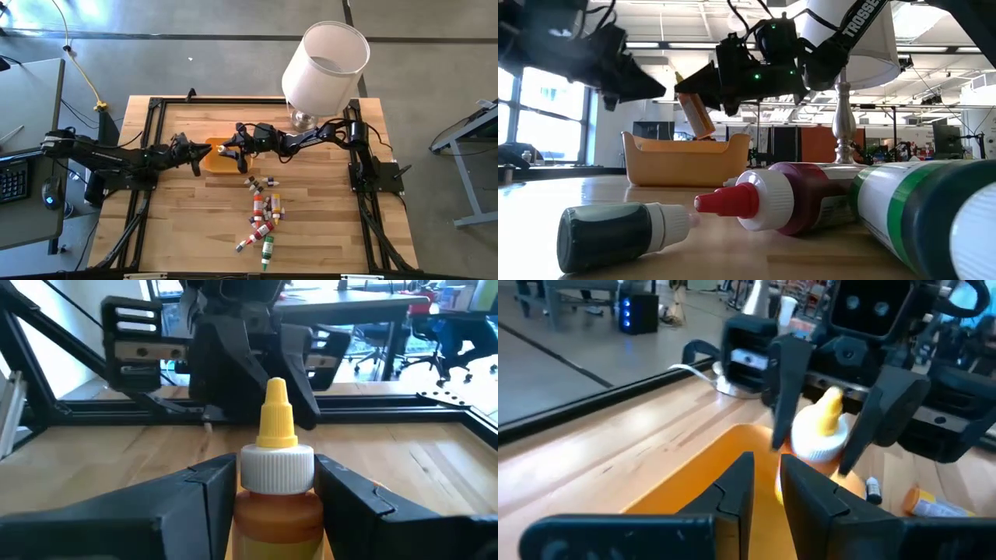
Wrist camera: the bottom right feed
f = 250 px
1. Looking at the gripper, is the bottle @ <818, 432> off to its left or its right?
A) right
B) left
A) right
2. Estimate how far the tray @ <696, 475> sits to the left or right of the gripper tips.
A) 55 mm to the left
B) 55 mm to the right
A) 55 mm to the left
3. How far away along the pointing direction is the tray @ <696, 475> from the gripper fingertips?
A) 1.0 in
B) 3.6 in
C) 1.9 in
B) 3.6 in
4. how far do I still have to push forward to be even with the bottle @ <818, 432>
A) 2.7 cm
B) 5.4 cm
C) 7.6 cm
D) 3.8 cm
A) 2.7 cm
